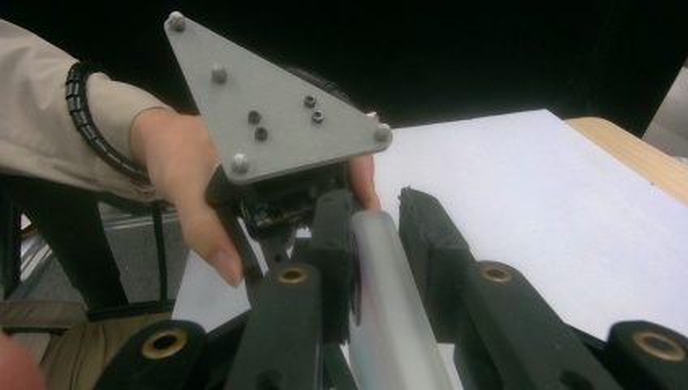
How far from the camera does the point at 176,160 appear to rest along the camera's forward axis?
0.584 feet

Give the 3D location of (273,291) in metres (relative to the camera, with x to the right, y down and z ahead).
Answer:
(-0.013, 0.018, 0.065)

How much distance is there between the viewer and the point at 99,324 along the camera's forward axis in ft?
1.281

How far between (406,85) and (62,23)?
85.4 centimetres

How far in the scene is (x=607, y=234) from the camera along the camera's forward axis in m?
0.328

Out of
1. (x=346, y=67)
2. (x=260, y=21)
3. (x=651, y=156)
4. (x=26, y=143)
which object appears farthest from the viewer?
(x=346, y=67)

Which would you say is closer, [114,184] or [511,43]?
[114,184]

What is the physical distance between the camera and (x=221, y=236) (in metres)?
0.160

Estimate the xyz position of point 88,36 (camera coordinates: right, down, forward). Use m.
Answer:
(-0.485, -0.301, 0.664)

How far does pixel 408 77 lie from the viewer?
1.101 metres

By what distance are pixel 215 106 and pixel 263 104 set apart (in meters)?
0.017

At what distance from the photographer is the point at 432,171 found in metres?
0.424

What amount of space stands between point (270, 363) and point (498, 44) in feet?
4.498

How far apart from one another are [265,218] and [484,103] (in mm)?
1301

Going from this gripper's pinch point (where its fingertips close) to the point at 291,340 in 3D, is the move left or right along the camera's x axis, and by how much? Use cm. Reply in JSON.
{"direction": "left", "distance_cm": 1.7}

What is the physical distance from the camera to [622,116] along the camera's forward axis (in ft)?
4.067

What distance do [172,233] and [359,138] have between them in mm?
1221

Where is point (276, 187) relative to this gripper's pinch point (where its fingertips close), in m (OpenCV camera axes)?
(-0.040, -0.010, 0.054)

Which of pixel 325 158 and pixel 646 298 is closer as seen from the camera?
pixel 325 158

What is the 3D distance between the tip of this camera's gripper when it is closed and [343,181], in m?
0.069

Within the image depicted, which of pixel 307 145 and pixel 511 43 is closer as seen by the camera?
pixel 307 145

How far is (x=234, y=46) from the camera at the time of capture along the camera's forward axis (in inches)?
5.23

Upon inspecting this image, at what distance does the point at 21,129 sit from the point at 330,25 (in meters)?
0.798

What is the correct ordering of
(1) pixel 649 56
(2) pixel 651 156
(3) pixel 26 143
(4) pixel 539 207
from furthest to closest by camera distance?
1. (1) pixel 649 56
2. (2) pixel 651 156
3. (4) pixel 539 207
4. (3) pixel 26 143

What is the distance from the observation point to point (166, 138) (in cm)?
19.1

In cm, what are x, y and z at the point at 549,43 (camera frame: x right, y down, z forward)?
(72.8, -54.0, 124.2)

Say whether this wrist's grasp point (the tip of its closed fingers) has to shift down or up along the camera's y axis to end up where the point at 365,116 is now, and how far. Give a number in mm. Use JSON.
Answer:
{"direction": "up", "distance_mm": 36}
